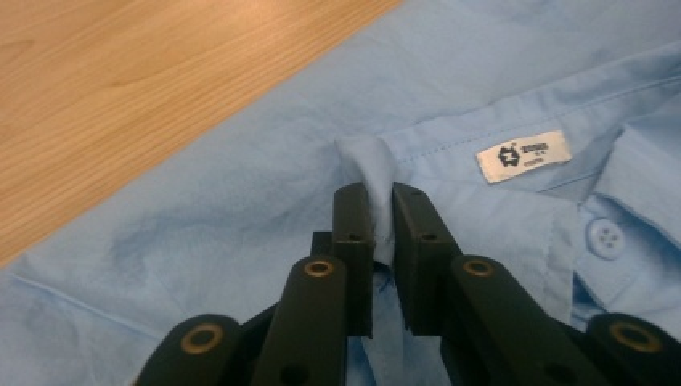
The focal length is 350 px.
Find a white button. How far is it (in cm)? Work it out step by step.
Location: (604, 232)
Edge pixels: (605, 219), (605, 258)
Span in pixels = 258 - 219 = 39 px
Physical span ~ 1.0 cm
Distance from the camera = focal length * physical span / span in pixels = 350 * 1.0 / 39 = 9.0 cm
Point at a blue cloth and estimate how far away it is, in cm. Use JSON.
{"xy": [185, 250], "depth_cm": 9.5}
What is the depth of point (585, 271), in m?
0.090
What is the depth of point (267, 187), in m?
0.099
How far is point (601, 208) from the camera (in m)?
0.095
